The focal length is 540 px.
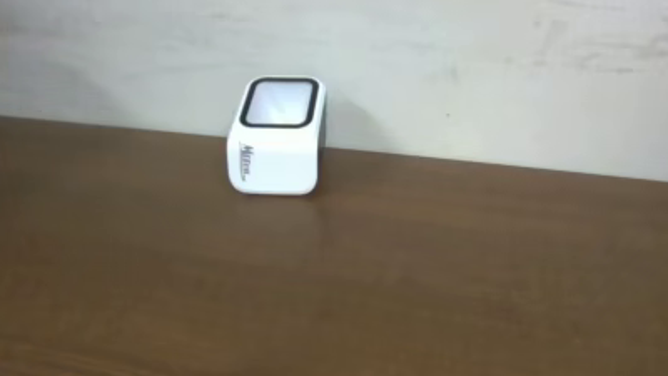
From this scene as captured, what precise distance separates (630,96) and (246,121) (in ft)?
1.290

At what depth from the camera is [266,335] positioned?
36.8cm

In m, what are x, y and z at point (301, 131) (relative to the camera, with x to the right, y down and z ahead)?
(-0.031, -0.055, 0.540)

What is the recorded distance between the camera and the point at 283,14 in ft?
2.038

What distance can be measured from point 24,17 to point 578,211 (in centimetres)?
71.5

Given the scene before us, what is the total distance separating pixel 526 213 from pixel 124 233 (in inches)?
14.77

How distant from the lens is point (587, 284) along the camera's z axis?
0.408 meters

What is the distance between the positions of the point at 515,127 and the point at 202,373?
0.422 metres

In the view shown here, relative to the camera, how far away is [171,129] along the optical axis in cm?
73.3

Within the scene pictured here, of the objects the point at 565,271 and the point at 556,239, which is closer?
the point at 565,271

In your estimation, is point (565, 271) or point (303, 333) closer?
point (303, 333)

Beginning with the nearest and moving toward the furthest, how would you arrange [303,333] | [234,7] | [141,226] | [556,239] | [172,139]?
[303,333] < [556,239] < [141,226] < [234,7] < [172,139]

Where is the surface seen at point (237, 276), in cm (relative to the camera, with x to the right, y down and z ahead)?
(-7.6, 7.0, 43.1)

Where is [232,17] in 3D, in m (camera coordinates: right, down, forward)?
(-0.116, -0.196, 0.641)

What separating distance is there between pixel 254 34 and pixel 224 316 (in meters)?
0.370

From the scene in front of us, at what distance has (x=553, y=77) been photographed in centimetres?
55.9

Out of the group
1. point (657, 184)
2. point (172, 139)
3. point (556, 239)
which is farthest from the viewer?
point (172, 139)

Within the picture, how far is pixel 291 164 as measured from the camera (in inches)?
21.18

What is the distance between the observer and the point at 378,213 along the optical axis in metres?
0.520

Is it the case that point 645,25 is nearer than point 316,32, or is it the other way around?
point 645,25

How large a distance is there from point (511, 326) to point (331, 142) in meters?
0.361

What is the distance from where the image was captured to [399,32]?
1.931 feet

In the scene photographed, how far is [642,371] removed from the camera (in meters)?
0.324
